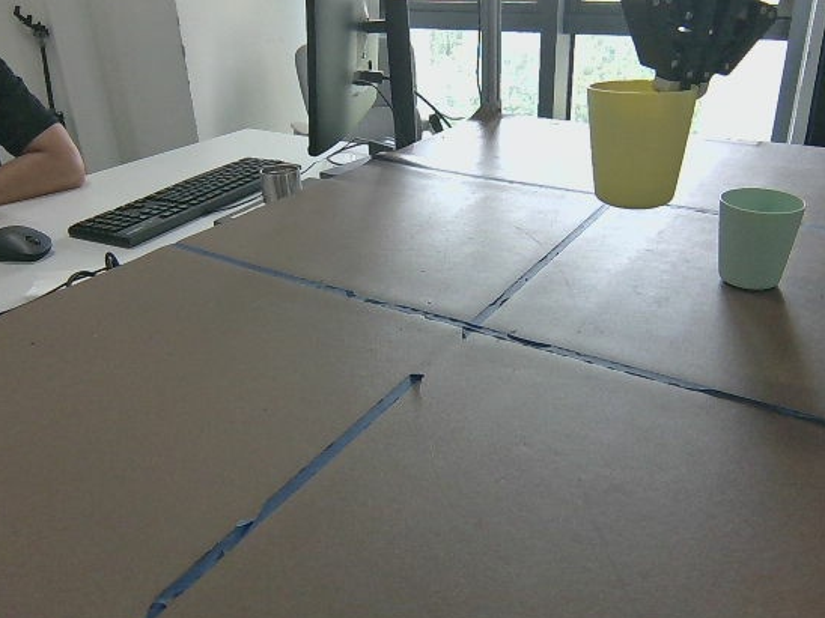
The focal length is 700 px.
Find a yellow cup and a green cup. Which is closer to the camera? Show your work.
Yellow cup: at (640, 125), depth ≈ 49.3 cm
Green cup: at (761, 220), depth ≈ 63.2 cm
Comparison: 49.3 < 63.2
Closer: yellow cup
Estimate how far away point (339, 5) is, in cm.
100.4
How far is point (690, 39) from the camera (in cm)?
47.2
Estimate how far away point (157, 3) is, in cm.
206.8
